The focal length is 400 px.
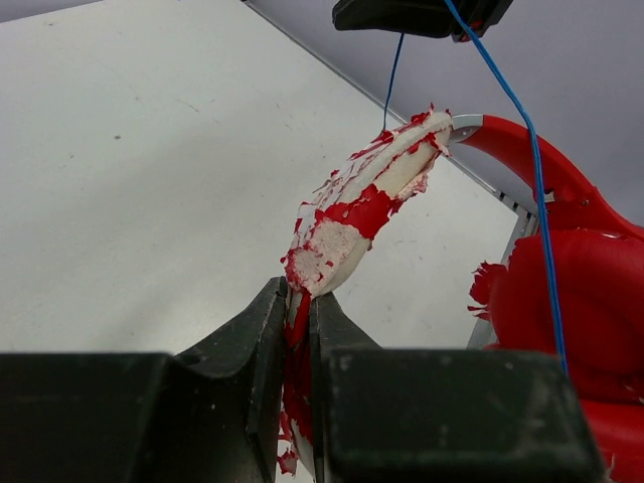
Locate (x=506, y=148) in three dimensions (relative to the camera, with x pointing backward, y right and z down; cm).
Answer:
(-16.3, 8.0, -4.0)

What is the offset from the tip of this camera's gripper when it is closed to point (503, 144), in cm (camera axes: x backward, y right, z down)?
(-1.2, 8.3, -5.8)

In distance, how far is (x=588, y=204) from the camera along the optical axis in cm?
16.7

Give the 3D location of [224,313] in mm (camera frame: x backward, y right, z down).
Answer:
(-395, -90, 68)

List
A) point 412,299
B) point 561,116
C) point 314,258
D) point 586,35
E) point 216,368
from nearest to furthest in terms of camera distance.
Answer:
1. point 216,368
2. point 314,258
3. point 412,299
4. point 586,35
5. point 561,116

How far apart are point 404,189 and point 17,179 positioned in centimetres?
41.6

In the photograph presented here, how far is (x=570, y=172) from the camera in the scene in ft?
0.536

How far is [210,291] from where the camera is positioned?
402mm

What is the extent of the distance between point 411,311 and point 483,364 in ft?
1.511

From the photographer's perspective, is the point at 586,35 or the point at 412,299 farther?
the point at 586,35

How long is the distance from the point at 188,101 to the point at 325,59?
32.5 cm

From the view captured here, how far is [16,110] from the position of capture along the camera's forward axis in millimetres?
428

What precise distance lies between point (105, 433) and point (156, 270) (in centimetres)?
38.9

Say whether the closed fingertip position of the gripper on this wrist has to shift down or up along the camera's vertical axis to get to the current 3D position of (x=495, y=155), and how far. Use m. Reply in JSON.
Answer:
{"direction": "up", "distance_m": 0.055}

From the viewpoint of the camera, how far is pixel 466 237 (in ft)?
1.915

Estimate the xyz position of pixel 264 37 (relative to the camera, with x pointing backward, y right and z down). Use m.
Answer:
(-0.667, -0.086, -0.353)

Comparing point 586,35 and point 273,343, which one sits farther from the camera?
point 586,35

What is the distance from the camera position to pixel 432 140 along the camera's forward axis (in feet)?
0.456

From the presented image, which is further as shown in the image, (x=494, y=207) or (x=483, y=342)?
(x=494, y=207)

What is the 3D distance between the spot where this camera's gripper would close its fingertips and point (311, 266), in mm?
27

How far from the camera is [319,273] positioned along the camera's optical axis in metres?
0.124

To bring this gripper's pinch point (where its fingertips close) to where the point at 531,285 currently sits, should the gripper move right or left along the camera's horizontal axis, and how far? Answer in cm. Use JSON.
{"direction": "right", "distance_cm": 9.9}

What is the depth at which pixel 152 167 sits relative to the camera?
0.454 meters

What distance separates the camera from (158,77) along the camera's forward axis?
0.530 m

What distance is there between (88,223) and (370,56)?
55.4 centimetres

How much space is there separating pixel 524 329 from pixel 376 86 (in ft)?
2.127

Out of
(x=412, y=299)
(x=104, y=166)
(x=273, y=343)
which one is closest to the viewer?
(x=273, y=343)
